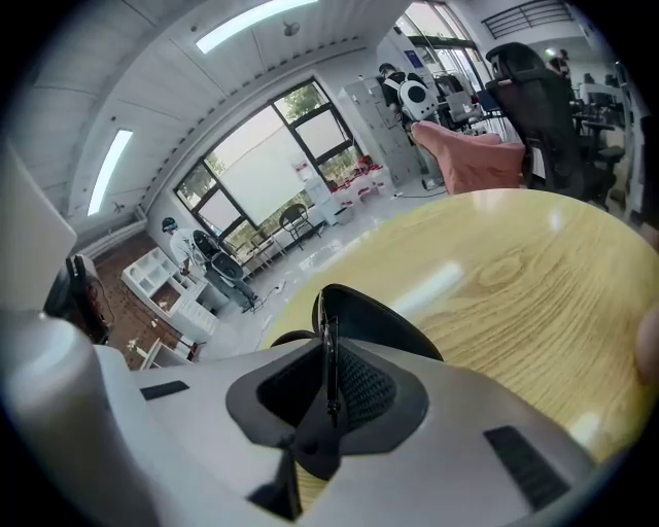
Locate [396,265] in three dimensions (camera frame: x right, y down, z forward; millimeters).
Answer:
(97, 3, 223)

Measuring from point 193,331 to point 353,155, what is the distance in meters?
4.481

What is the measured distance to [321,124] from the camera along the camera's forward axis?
2.401 meters

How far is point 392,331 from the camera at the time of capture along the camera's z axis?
12.5 cm

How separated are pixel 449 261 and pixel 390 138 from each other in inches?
113.75

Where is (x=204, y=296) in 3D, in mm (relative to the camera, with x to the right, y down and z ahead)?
(-2776, 735, 2826)

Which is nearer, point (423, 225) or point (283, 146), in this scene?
point (423, 225)

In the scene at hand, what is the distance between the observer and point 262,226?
10.179ft

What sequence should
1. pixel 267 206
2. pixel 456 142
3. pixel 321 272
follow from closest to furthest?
pixel 321 272 → pixel 456 142 → pixel 267 206

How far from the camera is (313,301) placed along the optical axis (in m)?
0.269

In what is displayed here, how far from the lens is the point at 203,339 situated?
219.1cm

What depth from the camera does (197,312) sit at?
2.186 meters

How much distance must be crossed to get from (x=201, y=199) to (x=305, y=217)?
230.1 cm

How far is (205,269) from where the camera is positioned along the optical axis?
1817mm

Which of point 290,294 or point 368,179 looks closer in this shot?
point 290,294

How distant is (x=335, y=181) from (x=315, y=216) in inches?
34.77

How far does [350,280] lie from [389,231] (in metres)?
0.128

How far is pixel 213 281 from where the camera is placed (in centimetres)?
192.1

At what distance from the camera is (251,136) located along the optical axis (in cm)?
226.5

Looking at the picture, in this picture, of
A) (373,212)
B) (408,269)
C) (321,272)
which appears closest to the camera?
(408,269)

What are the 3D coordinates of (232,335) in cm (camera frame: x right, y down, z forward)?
(-140.5, 101.5, 188.1)

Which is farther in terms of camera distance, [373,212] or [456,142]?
[373,212]

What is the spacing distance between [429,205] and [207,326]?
10.909ft
